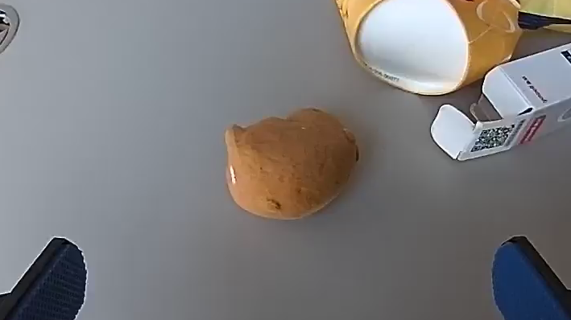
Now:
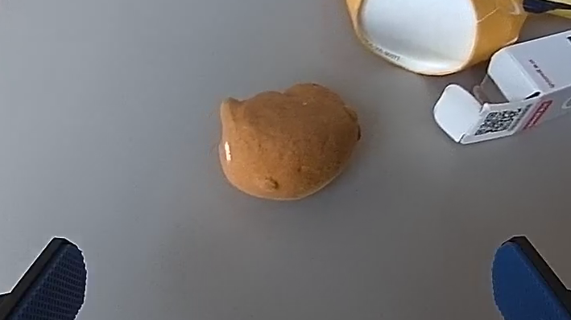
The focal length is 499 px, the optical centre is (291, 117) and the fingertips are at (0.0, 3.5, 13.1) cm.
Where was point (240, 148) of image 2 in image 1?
[244, 172]
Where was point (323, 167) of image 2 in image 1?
[322, 188]
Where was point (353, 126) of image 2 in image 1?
[352, 148]
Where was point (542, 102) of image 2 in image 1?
[535, 117]
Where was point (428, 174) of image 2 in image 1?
[426, 189]
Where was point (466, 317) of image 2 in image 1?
out of view
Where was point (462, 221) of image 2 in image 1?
[461, 232]
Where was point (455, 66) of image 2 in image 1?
[450, 86]
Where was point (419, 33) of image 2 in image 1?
[414, 56]
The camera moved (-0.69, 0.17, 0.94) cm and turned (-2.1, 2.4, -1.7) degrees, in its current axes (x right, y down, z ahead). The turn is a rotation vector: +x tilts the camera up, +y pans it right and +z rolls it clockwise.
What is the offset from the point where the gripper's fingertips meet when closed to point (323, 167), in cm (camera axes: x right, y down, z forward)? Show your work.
In image 1: (322, 188)
Lens distortion: small
With the camera's turn undone = (322, 188) rotated by (2.1, -2.4, 1.7) degrees = (299, 170)
Parallax in x = 299 - 323 = -24 px
Pixels from centre = 299 - 291 = 8 px
Depth = (focal length * move right - pixels from centre * move ahead) / parallax = (499 * (-0.69) - 8 * 0.94) / (-24) = (-344.31 - 7.52) / (-24) = -351.83 / (-24) = 14.7 cm
Right of the camera = (x - centre x) * depth / focal length = (323 - 291) * 14.7 / 499 = 0.9 cm
Down from the camera = (y - centre y) * depth / focal length = (167 - 117) * 14.7 / 499 = 1.5 cm
Offset = (right, down, depth) - fingertips = (0.9, 1.5, 14.7) - (0.0, 3.5, 13.1) = (0.9, -2.0, 1.6) cm
If I closed now, would that point be between the fingertips? no
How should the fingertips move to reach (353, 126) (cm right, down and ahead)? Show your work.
In image 1: (352, 148)
Lens distortion: small
With the camera's turn undone = (352, 148) rotated by (2.1, -2.4, 1.7) degrees = (330, 131)
Parallax in x = 330 - 353 = -23 px
Pixels from centre = 330 - 291 = 39 px
Depth = (focal length * move right - pixels from centre * move ahead) / parallax = (499 * (-0.69) - 39 * 0.94) / (-23) = (-344.31 - 36.66) / (-23) = -380.97 / (-23) = 16.6 cm
Right of the camera = (x - centre x) * depth / focal length = (353 - 291) * 16.6 / 499 = 2.1 cm
Down from the camera = (y - centre y) * depth / focal length = (126 - 117) * 16.6 / 499 = 0.3 cm
Offset = (right, down, depth) - fingertips = (2.1, 0.3, 16.6) - (0.0, 3.5, 13.1) = (2.1, -3.2, 3.5) cm
If I closed now, would that point be between the fingertips? no
